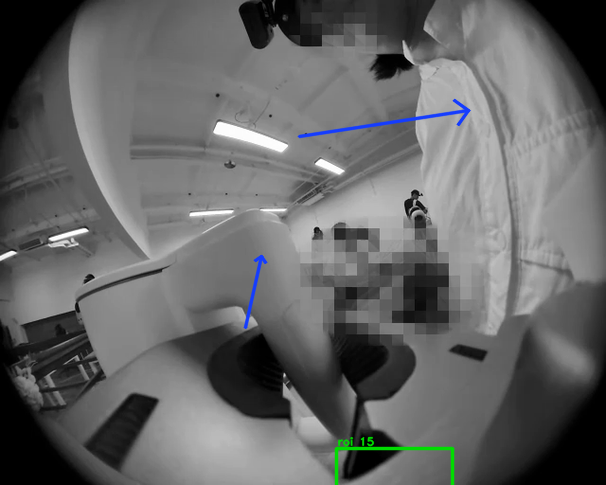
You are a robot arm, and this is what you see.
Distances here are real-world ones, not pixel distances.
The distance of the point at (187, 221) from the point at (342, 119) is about 5.30 metres.
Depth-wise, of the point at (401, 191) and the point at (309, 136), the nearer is the point at (309, 136).
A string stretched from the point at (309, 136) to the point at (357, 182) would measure 2.24 metres.
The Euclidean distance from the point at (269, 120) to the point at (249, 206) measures 3.29 metres.
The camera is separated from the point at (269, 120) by 2.23 metres.
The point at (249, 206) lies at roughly 5.04 metres from the camera.
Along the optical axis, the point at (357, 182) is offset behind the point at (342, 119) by 1.70 metres.
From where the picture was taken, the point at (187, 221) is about 3.81 metres away.
